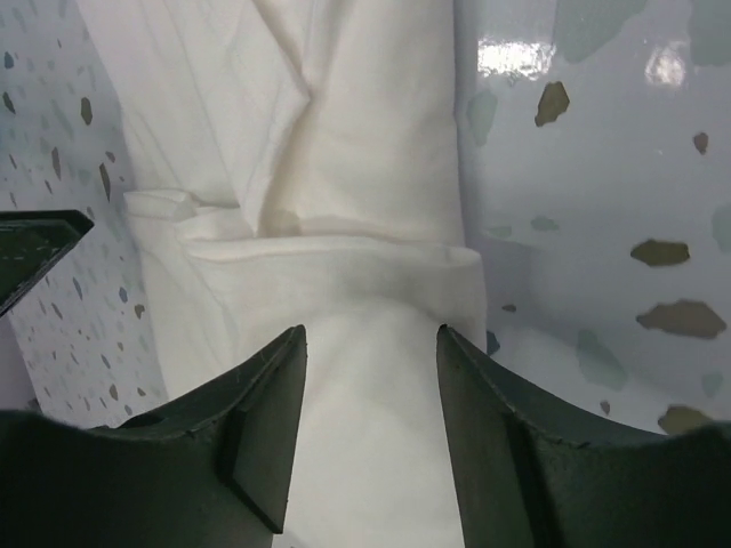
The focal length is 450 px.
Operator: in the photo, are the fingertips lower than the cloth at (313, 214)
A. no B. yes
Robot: B.
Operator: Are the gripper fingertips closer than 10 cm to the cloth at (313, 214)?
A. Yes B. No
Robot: A.
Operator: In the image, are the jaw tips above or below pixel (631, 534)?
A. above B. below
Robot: A.
